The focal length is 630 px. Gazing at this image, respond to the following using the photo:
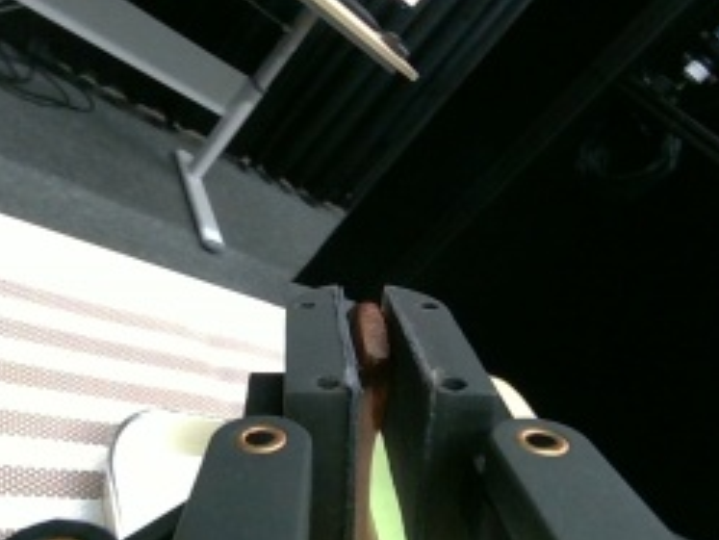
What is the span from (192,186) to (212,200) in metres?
0.126

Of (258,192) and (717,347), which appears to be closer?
(717,347)

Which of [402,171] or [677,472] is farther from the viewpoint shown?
[402,171]

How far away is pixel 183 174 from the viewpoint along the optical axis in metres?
2.076

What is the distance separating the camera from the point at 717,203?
4.413 feet

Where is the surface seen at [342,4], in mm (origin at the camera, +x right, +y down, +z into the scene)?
(-48, -666, 1603)

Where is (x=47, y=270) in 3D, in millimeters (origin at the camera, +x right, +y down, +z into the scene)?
(-144, 0, 277)

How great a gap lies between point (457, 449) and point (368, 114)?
2.531m

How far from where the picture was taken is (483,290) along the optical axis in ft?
5.490

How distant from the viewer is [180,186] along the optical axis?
6.678 ft

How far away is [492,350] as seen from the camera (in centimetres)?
161.1

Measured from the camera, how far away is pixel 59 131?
1.782m

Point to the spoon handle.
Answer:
[365,342]

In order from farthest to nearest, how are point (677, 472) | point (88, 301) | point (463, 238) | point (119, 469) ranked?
point (463, 238) > point (677, 472) > point (88, 301) > point (119, 469)

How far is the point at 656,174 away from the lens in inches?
57.16

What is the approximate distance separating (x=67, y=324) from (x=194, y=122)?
2.247 metres

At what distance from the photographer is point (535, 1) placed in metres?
1.386

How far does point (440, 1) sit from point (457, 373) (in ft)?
7.710
